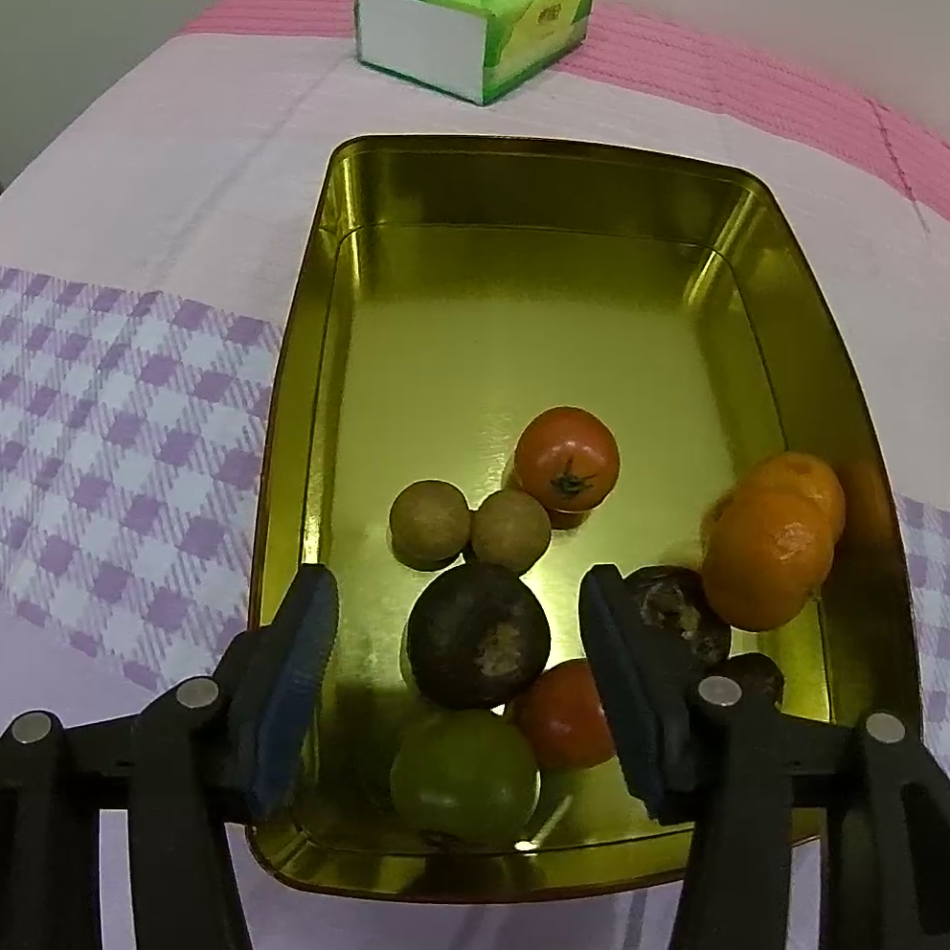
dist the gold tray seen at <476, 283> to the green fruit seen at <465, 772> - 17.3 cm
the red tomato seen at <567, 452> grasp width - 3.1 cm
